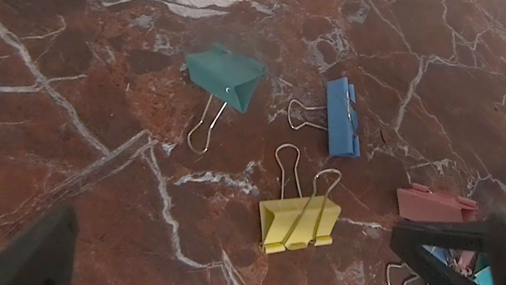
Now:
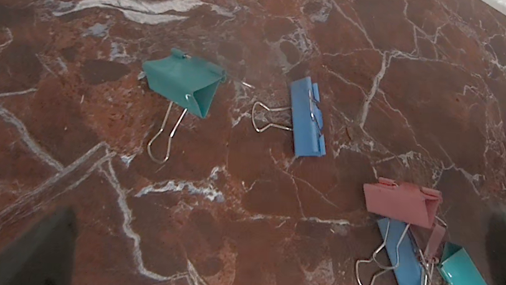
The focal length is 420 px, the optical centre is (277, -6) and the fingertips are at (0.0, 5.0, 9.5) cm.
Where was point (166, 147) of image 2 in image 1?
[205, 139]
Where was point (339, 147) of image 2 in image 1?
[373, 150]
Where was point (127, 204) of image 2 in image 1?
[167, 191]
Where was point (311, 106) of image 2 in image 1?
[347, 107]
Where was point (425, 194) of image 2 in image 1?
[462, 204]
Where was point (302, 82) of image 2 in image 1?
[339, 83]
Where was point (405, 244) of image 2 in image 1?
[439, 253]
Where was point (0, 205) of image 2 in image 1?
[51, 183]
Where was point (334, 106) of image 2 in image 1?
[370, 108]
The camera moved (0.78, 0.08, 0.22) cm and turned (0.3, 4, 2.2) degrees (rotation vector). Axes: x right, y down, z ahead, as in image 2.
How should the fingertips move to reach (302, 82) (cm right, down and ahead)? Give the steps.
In image 1: (339, 83)
Lens distortion: small, but non-square pixels can throw off triangulation
Depth ≈ 31.7 cm
Right of the camera ≈ 1.9 cm
Down from the camera ≈ 6.2 cm
Offset = (right, down, depth) − fingertips = (1.9, 6.2, 31.7) − (0.0, 5.0, 9.5) = (1.9, 1.2, 22.2) cm
Would closing now pinch that exact spot? no
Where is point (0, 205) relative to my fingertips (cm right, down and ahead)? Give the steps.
In image 1: (51, 183)
Lens distortion: small
With the camera's turn undone = (51, 183) rotated by (-0.3, -4, -2.2) degrees = (19, 203)
Shift in x = 19 − 0 = 19 px
Pixels from centre = 19 − 277 = -258 px
Depth = (focal length × move right − pixels from centre × move ahead) / shift = (420 × 0.78 − (-258) × 0.22) / 19 = (327.6 − (-56.76)) / 19 = 384.36 / 19 = 20.2 cm
Right of the camera ≈ -13.3 cm
Down from the camera ≈ 9.5 cm
Offset = (right, down, depth) − fingertips = (-13.3, 9.5, 20.2) − (0.0, 5.0, 9.5) = (-13.3, 4.5, 10.7) cm
Would closing now pinch that exact spot? no
